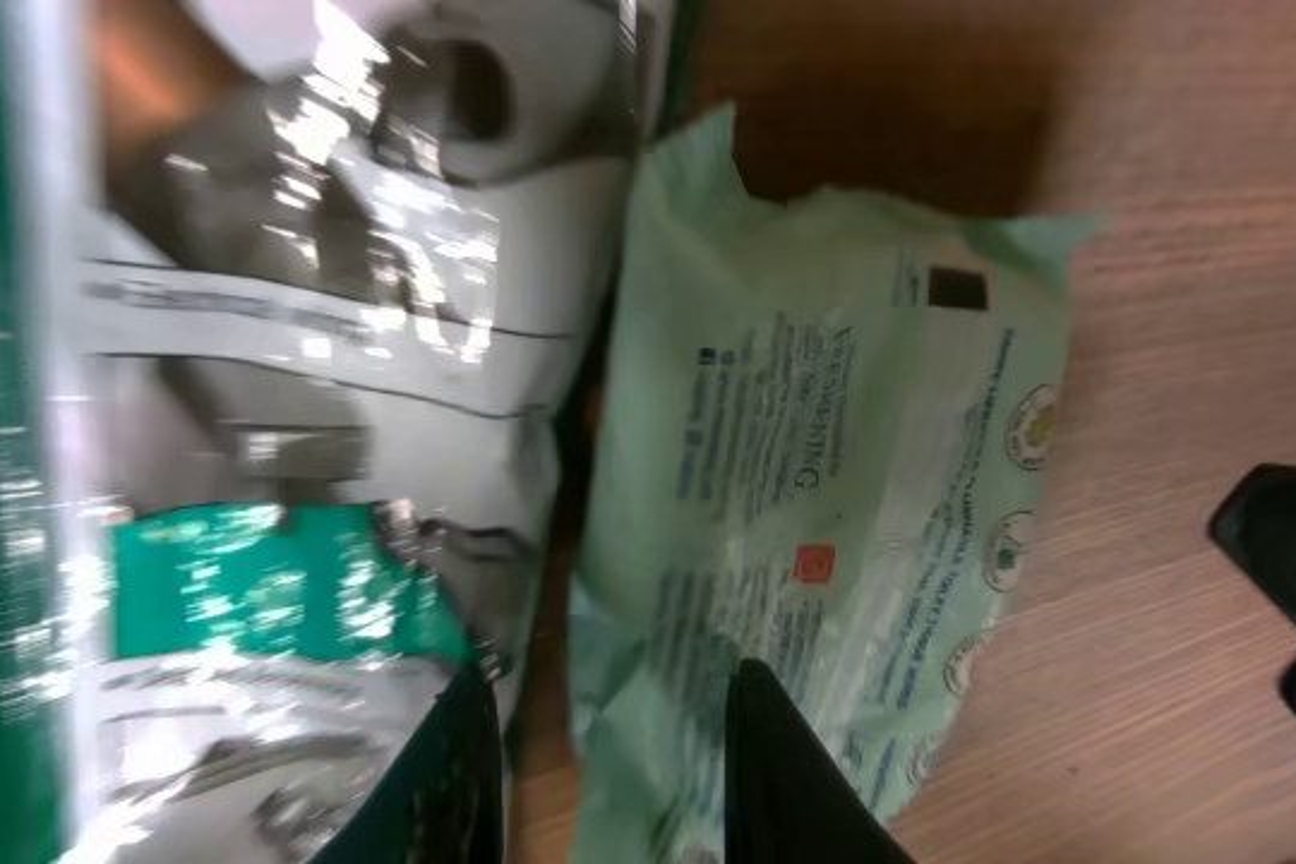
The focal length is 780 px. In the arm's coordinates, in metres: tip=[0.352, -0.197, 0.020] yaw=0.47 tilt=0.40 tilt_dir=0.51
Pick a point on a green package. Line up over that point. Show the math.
Green package: pixel (843, 320)
Where the gripper would land: (612, 682)
Offset right in the picture ≈ 0.028 m
Offset up in the picture ≈ 0.045 m
Picture right, in the arm's axes = (cos(yaw), sin(yaw)) = (cos(0.47), sin(0.47)) = (0.892, 0.453)
Picture up, in the arm's axes = (-sin(yaw), cos(yaw)) = (-0.453, 0.892)
Move = offset right · picture right + offset up · picture up = 0.028 · (0.892, 0.453) + 0.045 · (-0.453, 0.892) = (0.005, 0.053) m
Target = tip + move = (0.352, -0.197) + (0.005, 0.053) = (0.357, -0.144) m
Length of the move = √(0.005² + 0.053²) = 0.053 m
Lined up before moving (within 0.02 m)? 0.053 ≥ 0.02, so no
